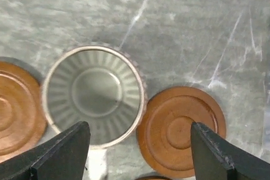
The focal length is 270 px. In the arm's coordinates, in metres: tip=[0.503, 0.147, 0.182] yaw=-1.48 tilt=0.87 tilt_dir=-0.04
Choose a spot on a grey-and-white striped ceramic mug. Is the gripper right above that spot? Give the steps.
Grey-and-white striped ceramic mug: pixel (93, 91)
Where the gripper would land: (125, 110)
Gap right in the image ≈ -0.033 m
Gap up in the image ≈ 0.019 m
Image right, in the arm's axes = (cos(yaw), sin(yaw)) = (cos(-1.48), sin(-1.48)) = (0.091, -0.996)
Image up, in the arm's axes = (-sin(yaw), cos(yaw)) = (0.996, 0.091)
Move = gap right * image right + gap up * image up = -0.033 * (0.091, -0.996) + 0.019 * (0.996, 0.091) = (0.016, 0.035) m
Target = tip + move = (0.503, 0.147) + (0.016, 0.035) = (0.519, 0.182) m
Length of the move = sqrt(0.016^2 + 0.035^2) = 0.038 m
Lined up (within 0.02 m)? 0.038 >= 0.02, so no
